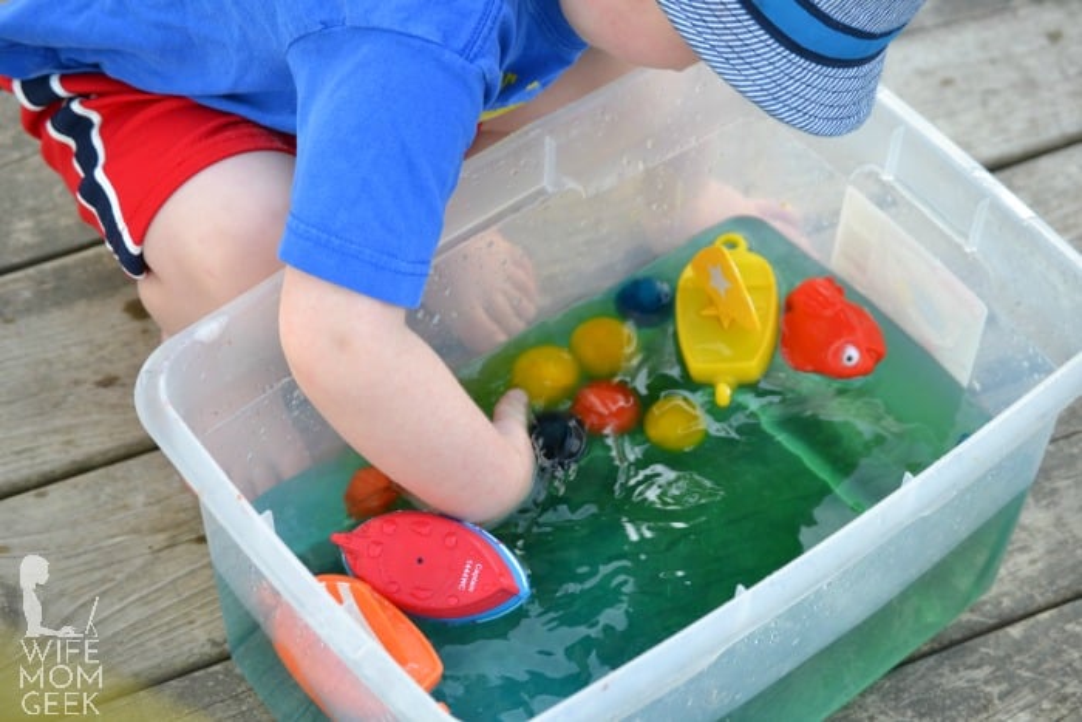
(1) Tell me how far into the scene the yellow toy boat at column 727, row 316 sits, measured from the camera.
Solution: 1.57 m
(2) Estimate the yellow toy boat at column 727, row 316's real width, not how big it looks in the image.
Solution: 0.07 m
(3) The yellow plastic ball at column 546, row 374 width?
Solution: 0.04 m
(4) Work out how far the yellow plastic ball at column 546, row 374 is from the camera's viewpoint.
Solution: 1.56 m
